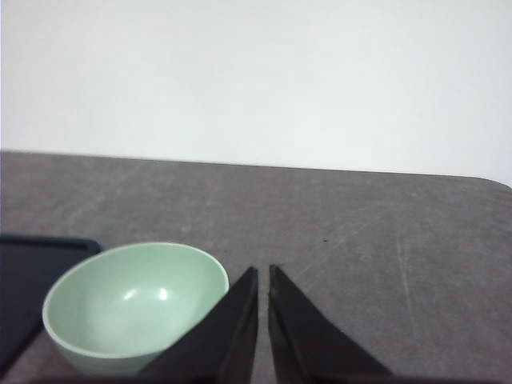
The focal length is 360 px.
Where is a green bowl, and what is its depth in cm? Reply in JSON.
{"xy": [122, 306], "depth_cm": 34.4}
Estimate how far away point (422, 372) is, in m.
0.29
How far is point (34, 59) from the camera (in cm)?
67.9
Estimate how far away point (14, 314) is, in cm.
32.6
